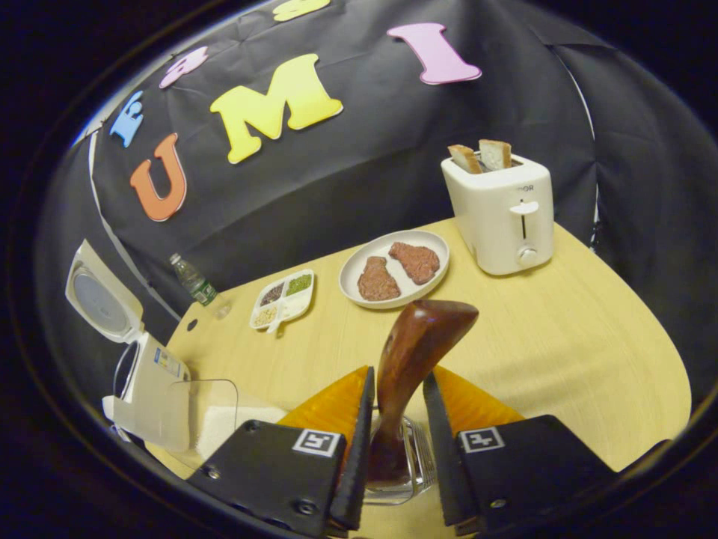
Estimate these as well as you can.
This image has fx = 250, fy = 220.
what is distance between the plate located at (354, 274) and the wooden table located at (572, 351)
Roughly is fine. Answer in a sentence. The distance is about 390 mm.
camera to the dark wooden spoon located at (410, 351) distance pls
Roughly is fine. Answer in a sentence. I'd estimate 94 mm.
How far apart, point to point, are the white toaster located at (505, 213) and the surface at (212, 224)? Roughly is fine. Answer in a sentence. It comes to 796 mm.
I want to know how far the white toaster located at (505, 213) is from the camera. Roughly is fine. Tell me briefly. 241 mm, roughly.
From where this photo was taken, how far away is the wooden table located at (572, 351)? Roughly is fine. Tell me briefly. About 167 mm.
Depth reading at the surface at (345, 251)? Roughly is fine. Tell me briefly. 588 mm from the camera.
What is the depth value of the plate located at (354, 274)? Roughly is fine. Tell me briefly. Roughly 465 mm from the viewpoint.
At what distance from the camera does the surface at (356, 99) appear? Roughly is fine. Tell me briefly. Around 470 mm.
